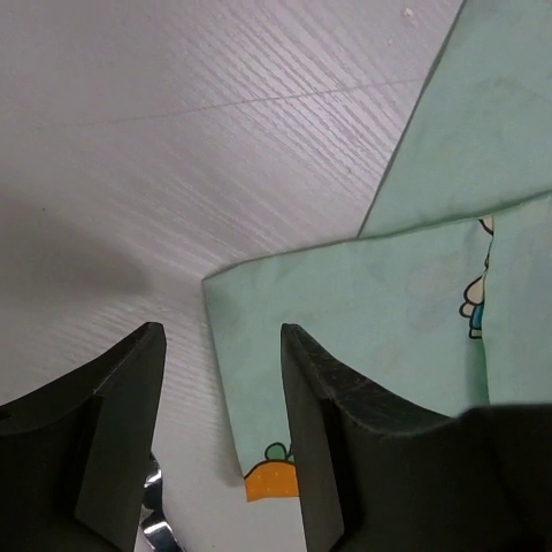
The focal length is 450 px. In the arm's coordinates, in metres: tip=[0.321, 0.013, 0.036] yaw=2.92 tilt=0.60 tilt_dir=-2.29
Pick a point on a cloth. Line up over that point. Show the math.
Cloth: at (506, 117)
Where the gripper would land: (203, 304)
Error right in the image ≈ 0.126 m
Error up in the image ≈ 0.064 m
Image right, in the arm's axes = (cos(yaw), sin(yaw)) = (cos(2.92), sin(2.92)) = (-0.976, 0.220)
Image up, in the arm's axes = (-sin(yaw), cos(yaw)) = (-0.220, -0.976)
Move = error right × image right + error up × image up = 0.126 × (-0.976, 0.220) + 0.064 × (-0.220, -0.976) = (-0.137, -0.035) m
Goal = tip + move = (0.321, 0.013) + (-0.137, -0.035) = (0.184, -0.022) m
Length of the move = √((-0.137)² + (-0.035)²) = 0.141 m
Already lined up (within 0.02 m)? 0.141 ≥ 0.02, so no
